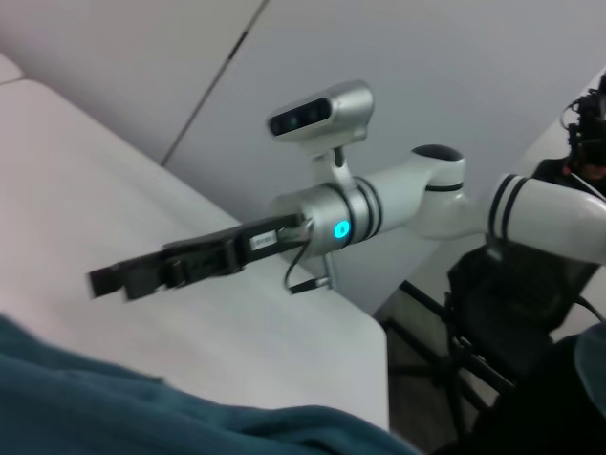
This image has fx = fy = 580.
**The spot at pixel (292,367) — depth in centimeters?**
62.2

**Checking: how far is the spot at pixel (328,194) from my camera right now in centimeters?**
46.9

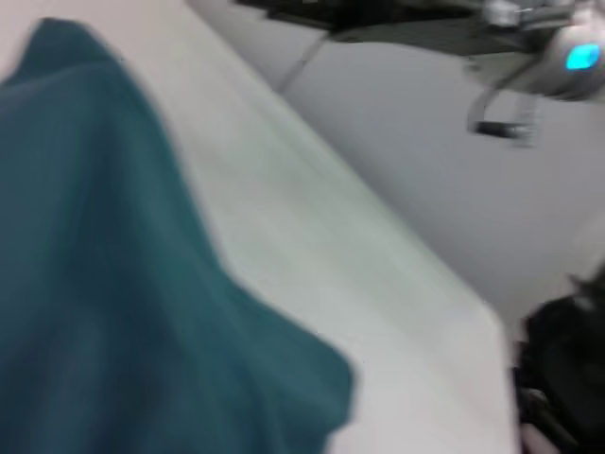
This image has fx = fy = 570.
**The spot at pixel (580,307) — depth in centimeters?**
186.8

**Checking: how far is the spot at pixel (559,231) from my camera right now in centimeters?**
68.9

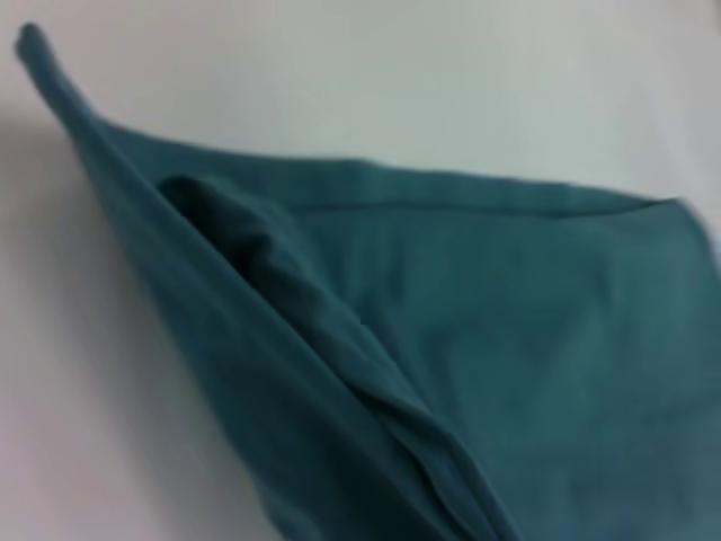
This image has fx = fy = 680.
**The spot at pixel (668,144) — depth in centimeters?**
60.2

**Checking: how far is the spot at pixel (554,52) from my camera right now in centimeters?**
51.8

